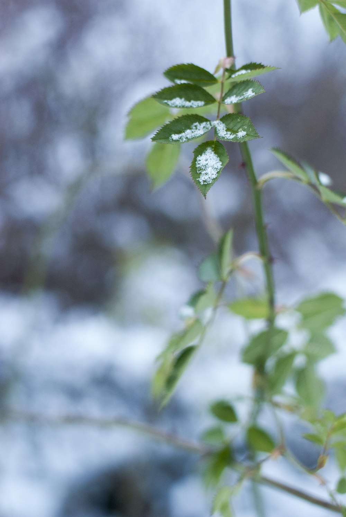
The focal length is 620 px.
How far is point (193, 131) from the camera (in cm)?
26.6
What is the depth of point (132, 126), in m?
0.372
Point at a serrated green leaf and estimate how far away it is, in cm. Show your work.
Location: (184, 97)
Opposite edges: (152, 96), (216, 99)
Size in the image = sqrt((216 - 152)^2 + (99 - 96)^2) = 64 px
True size: about 2.9 cm
Depth = focal length * true size / size in the image = 620 * 2.9 / 64 = 28.1 cm
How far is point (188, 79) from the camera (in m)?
0.287
